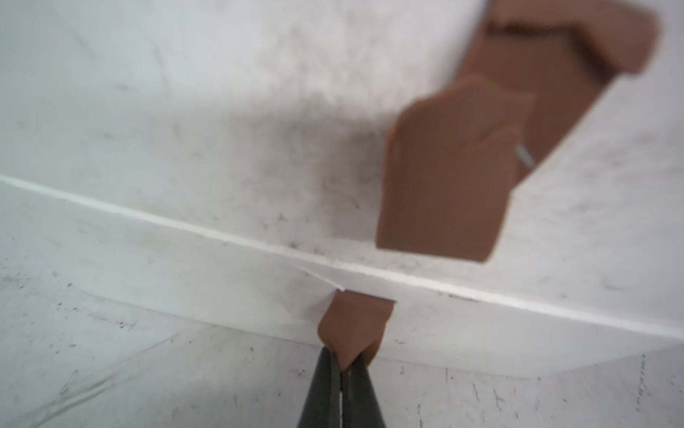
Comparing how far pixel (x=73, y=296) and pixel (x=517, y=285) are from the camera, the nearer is pixel (x=517, y=285).
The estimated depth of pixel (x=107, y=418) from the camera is 100 mm.
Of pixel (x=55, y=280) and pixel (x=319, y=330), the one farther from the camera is pixel (x=55, y=280).
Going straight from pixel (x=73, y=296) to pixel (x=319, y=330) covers 119 mm.
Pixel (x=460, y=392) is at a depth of 134 mm.
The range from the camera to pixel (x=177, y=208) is 63 mm.
